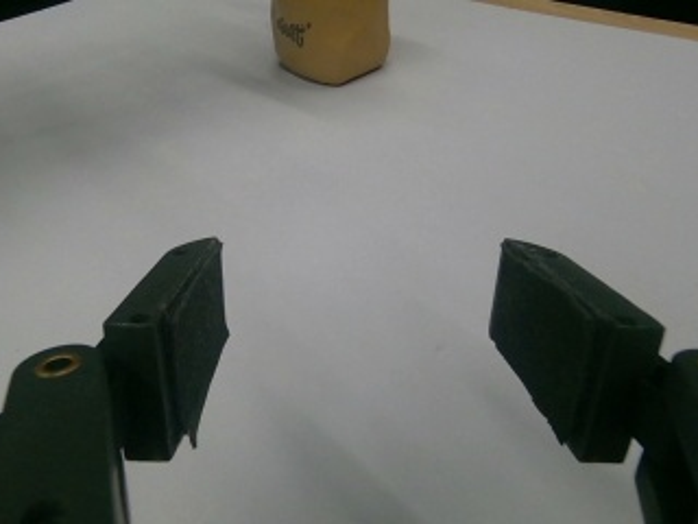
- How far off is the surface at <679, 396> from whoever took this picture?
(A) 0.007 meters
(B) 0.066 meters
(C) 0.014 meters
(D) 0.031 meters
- (B) 0.066 meters
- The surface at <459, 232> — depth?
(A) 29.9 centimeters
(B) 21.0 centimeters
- (B) 21.0 centimeters
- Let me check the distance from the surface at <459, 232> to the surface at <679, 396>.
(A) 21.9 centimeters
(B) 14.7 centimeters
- (B) 14.7 centimeters
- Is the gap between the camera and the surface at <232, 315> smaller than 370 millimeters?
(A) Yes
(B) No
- (A) Yes
